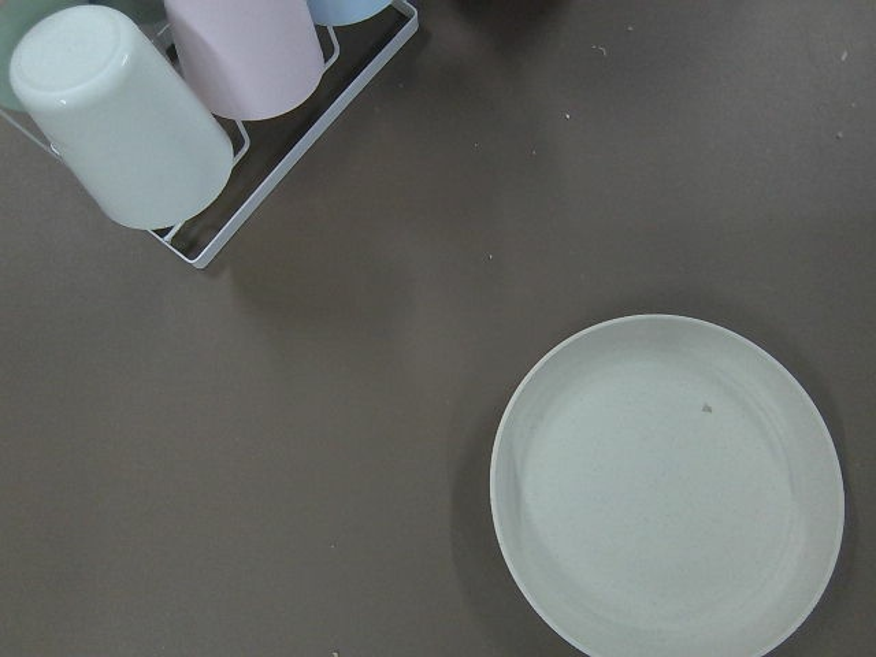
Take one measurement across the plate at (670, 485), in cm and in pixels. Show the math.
Physical size: about 20.3 cm
Edges: (489, 485), (843, 485)
Apparent size = 843 - 489 = 354 px
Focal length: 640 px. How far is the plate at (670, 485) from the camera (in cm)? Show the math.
Depth = focal length * physical size / apparent size = 640 * 20.3 / 354 = 36.7 cm
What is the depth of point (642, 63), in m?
0.43
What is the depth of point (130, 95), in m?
0.27
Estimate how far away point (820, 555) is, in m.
0.36
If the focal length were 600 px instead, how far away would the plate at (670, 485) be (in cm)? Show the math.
Depth = focal length * physical size / apparent size = 600 * 20.3 / 354 = 34.4 cm
